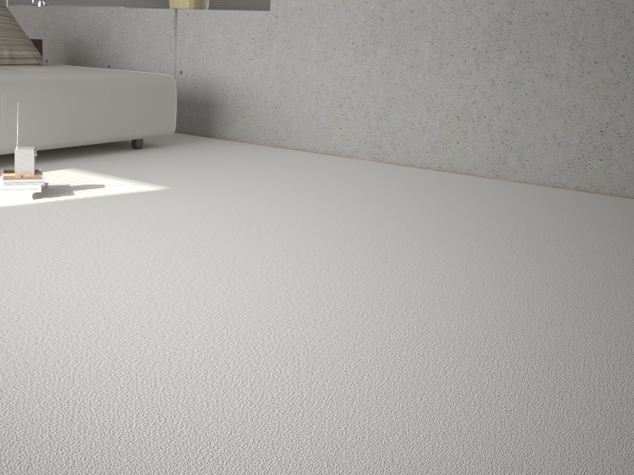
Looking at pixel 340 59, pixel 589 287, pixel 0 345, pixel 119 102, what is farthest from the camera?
pixel 340 59

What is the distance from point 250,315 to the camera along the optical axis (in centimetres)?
224

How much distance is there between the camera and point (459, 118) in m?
4.84

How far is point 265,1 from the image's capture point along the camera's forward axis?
33.6 ft

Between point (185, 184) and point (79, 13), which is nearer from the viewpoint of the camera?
point (185, 184)

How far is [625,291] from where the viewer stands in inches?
106

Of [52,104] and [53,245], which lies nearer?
[53,245]

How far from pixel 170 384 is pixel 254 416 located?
0.79 ft

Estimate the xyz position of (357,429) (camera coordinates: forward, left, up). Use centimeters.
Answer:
(164, -8, -40)

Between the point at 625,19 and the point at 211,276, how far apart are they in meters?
2.99

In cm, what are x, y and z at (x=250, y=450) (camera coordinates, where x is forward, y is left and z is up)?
(153, 13, -42)

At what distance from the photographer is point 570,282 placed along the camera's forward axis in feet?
9.02

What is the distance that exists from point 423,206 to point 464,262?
3.24 feet

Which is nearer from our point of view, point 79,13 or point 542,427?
point 542,427

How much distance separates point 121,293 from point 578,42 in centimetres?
322

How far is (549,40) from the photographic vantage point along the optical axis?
14.6 ft

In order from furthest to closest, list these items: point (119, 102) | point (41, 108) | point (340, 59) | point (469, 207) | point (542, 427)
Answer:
point (340, 59), point (119, 102), point (41, 108), point (469, 207), point (542, 427)

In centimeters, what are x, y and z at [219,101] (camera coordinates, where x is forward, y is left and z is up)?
(585, 78, 108)

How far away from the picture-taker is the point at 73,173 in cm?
420

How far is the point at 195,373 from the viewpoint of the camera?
184cm

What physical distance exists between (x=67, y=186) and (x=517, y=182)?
268cm

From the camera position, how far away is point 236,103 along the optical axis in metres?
5.76

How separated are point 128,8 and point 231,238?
3911 millimetres
